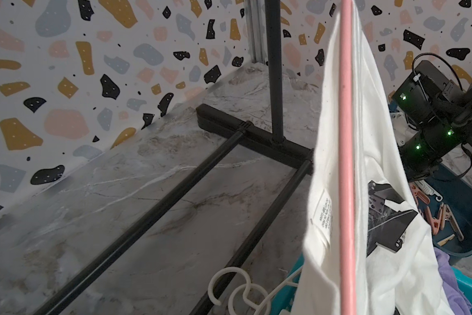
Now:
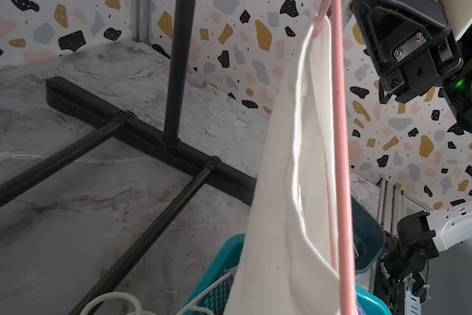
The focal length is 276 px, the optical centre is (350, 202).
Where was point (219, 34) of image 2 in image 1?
[314, 35]
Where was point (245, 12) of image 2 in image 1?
[333, 5]
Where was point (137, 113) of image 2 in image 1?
[255, 122]
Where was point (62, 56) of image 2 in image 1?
[207, 88]
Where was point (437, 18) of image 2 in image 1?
moved
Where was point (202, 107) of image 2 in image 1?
[304, 106]
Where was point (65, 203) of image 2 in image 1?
[210, 199]
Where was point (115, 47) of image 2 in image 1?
[240, 71]
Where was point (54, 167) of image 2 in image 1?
[202, 173]
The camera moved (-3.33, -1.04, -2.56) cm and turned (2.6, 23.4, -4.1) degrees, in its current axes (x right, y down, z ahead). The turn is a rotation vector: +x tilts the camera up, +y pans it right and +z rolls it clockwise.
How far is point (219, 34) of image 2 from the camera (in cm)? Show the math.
In image 1: (314, 35)
Lens distortion: small, but non-square pixels can throw off triangulation
Depth ≈ 68.2 cm
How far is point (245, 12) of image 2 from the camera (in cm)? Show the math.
In image 1: (333, 5)
Lens distortion: small, but non-square pixels can throw off triangulation
Depth ≈ 64.9 cm
